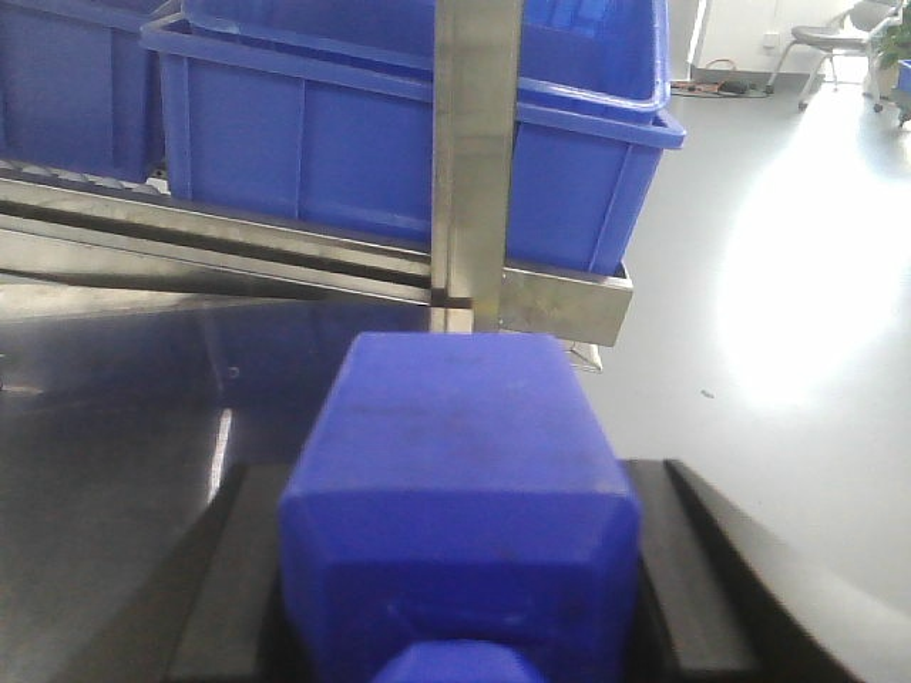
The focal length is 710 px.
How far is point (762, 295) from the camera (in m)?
2.111
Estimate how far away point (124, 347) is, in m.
0.543
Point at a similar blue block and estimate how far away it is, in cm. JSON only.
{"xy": [460, 505], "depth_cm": 7.7}
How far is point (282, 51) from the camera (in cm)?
59.2
